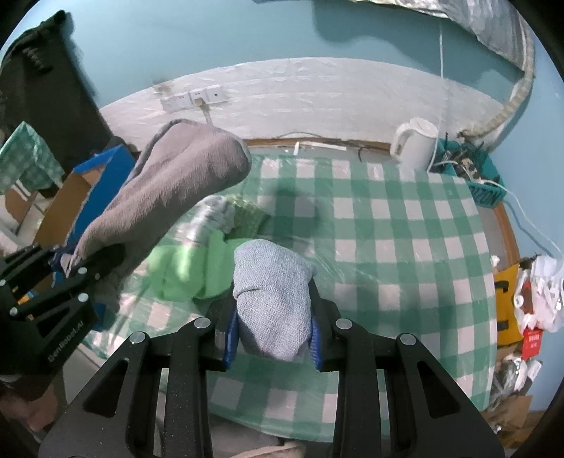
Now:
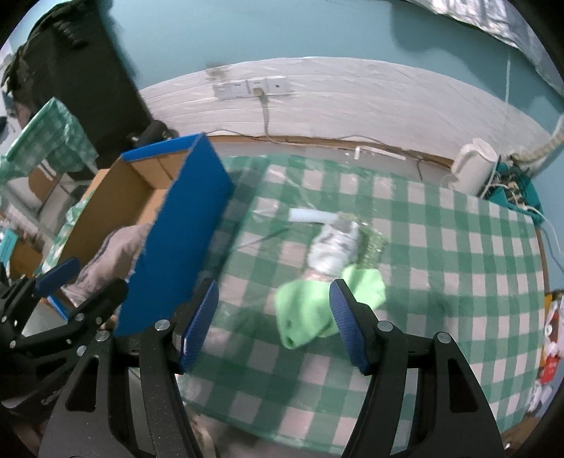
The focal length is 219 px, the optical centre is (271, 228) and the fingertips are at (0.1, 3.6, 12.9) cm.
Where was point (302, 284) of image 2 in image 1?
[173, 249]
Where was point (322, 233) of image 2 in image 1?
[199, 210]
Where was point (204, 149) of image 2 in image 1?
[123, 158]
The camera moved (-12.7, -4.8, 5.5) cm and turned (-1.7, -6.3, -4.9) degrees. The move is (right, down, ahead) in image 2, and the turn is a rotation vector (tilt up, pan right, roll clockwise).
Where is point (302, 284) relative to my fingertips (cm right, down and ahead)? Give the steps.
Match in image 1: (173, 249)
Lens distortion: too large to triangulate
Estimated depth ≈ 21.3 cm
Right of the camera ≈ 3.0 cm
Down from the camera ≈ 5.7 cm
Offset = (right, down, depth) − fingertips = (3.0, 5.7, 21.3) − (0.1, 3.6, 12.9) = (2.9, 2.1, 8.4) cm
Is that point where the fingertips would close? no
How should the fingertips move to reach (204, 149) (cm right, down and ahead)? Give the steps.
Match in image 1: (123, 158)
Lens distortion: too large to triangulate
Estimated depth ≈ 28.0 cm
Right of the camera ≈ -9.3 cm
Down from the camera ≈ -10.9 cm
Offset = (right, down, depth) − fingertips = (-9.3, -10.9, 28.0) − (0.1, 3.6, 12.9) = (-9.4, -14.5, 15.1) cm
Is that point where the fingertips would close? no
